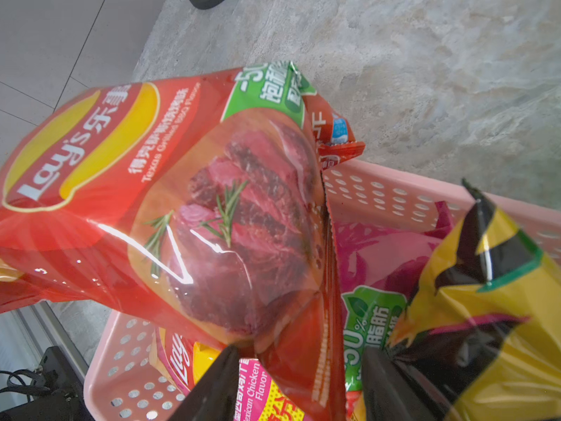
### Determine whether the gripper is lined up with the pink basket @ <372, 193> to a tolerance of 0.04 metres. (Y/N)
N

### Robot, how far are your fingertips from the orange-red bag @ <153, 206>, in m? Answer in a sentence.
Distance from the claw tips to the orange-red bag @ <153, 206> is estimated at 0.076 metres.

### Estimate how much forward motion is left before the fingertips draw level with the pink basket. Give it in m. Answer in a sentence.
The approach-axis offset between the TCP and the pink basket is 0.093 metres.

